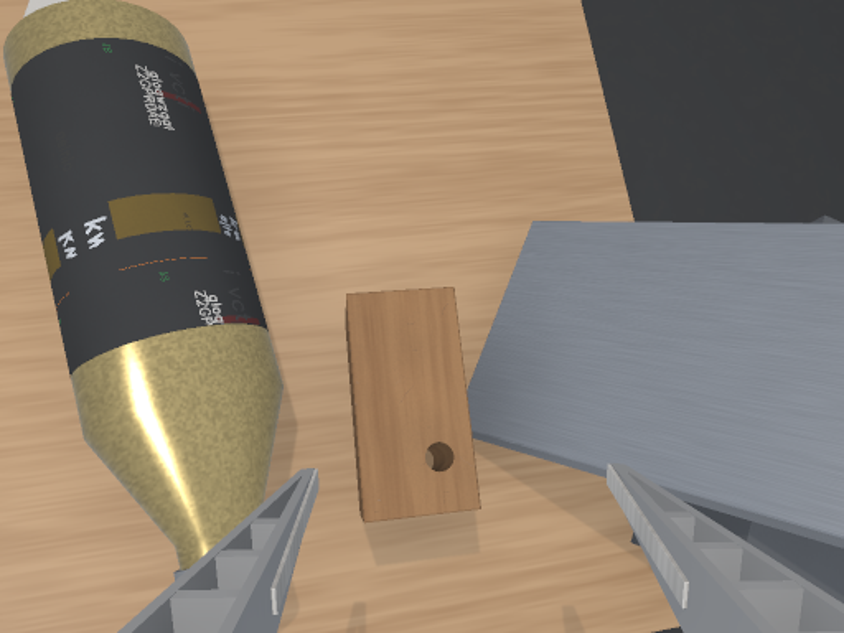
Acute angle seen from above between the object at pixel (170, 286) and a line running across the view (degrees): 72 degrees
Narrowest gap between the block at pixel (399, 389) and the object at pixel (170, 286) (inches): 0.9in
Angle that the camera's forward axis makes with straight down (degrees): 16 degrees
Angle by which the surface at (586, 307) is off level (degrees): 45 degrees
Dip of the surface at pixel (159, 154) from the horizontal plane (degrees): 28 degrees
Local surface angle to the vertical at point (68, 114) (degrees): 76 degrees
